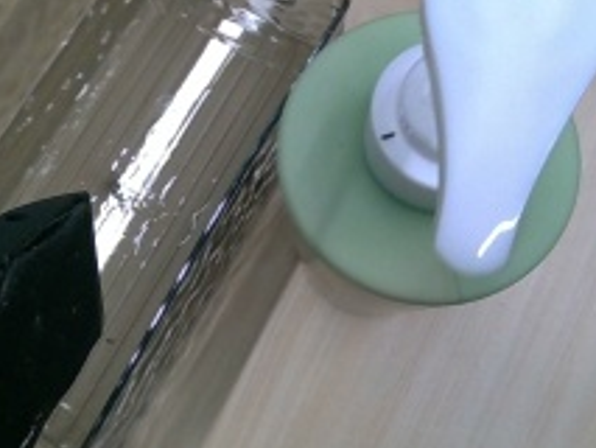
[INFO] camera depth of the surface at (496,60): 8.0 centimetres.
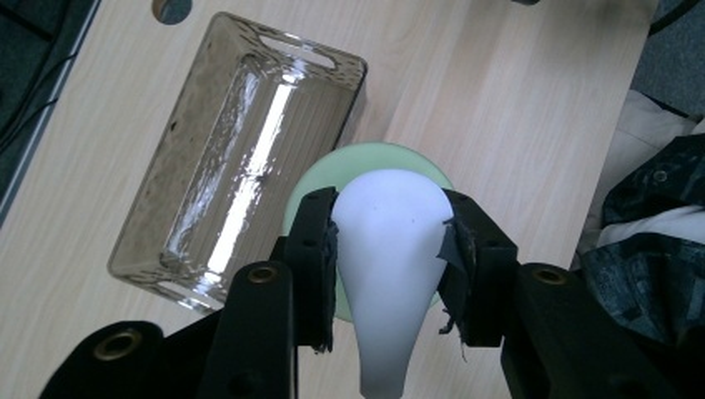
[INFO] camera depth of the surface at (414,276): 9.2 centimetres.
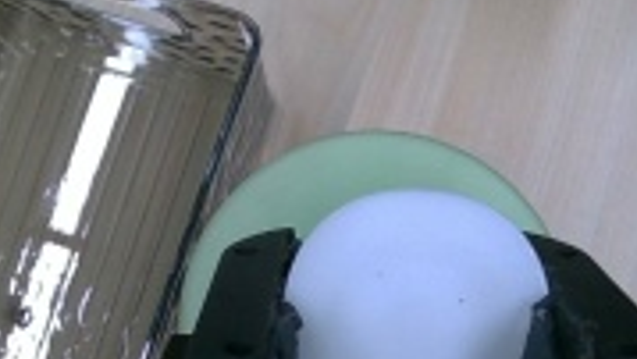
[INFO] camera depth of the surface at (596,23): 35.4 centimetres.
